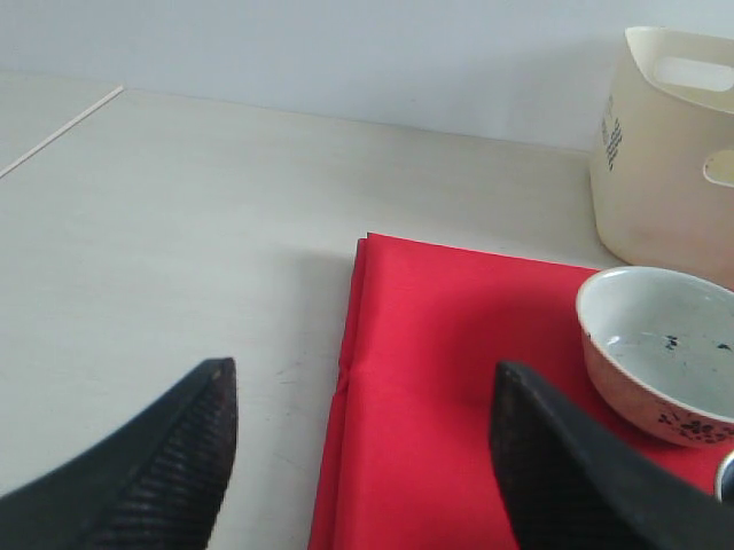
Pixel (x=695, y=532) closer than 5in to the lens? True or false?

true

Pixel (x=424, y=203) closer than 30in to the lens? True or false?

true

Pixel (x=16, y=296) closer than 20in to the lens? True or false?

true

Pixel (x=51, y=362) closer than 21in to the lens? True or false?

true

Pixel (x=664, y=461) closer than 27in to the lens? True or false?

true

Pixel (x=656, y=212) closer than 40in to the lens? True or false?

true

